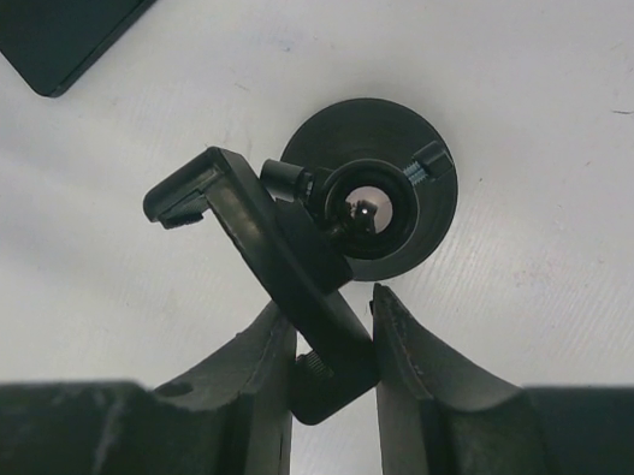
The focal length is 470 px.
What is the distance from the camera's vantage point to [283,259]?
4.44 inches

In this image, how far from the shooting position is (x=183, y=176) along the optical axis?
4.60 inches

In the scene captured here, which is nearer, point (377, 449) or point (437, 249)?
point (437, 249)

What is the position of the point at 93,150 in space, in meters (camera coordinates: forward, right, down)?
(0.312, -0.146, -0.057)

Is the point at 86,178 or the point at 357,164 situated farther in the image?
the point at 86,178

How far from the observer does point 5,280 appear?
1.087 feet

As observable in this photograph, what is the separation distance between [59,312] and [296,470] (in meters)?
0.20

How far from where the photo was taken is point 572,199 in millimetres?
280

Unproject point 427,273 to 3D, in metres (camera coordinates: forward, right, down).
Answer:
(0.296, 0.071, 0.023)

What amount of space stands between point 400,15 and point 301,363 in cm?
23.6

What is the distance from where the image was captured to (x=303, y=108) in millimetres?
293

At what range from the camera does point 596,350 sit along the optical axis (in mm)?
289

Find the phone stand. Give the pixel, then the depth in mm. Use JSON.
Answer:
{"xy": [368, 203], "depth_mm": 121}

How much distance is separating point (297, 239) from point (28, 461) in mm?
86

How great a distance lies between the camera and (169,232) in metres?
0.31

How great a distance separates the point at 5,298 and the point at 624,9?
43.9 centimetres

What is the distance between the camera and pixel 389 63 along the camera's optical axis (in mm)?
283
